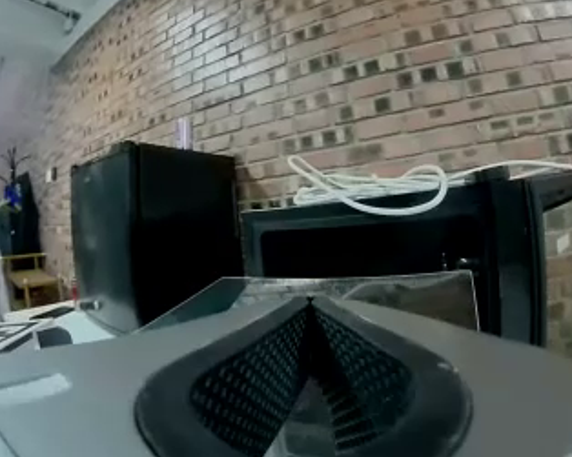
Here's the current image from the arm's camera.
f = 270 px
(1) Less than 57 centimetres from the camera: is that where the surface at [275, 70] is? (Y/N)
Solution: N.
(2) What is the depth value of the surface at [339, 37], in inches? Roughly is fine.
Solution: 27
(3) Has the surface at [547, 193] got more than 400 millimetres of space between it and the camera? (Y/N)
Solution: N.
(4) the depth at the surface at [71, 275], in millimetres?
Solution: 1744
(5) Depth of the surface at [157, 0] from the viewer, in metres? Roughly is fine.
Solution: 1.08
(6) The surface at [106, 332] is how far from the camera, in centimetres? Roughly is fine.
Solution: 71
